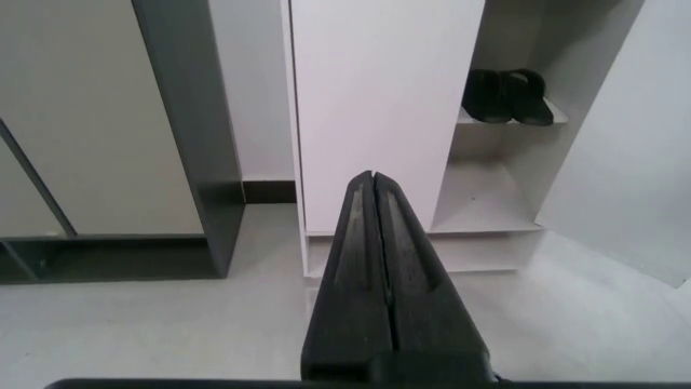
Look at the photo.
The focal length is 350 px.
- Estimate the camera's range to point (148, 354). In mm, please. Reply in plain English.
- I'd say 661 mm.
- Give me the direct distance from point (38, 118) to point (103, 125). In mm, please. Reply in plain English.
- About 87 mm.
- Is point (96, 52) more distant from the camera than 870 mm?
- no
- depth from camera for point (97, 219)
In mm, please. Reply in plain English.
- Point (97, 219) sits about 628 mm away.
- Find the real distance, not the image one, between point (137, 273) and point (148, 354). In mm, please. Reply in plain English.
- It comes to 167 mm.
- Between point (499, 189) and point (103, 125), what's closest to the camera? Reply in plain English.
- Point (103, 125) is closer to the camera.
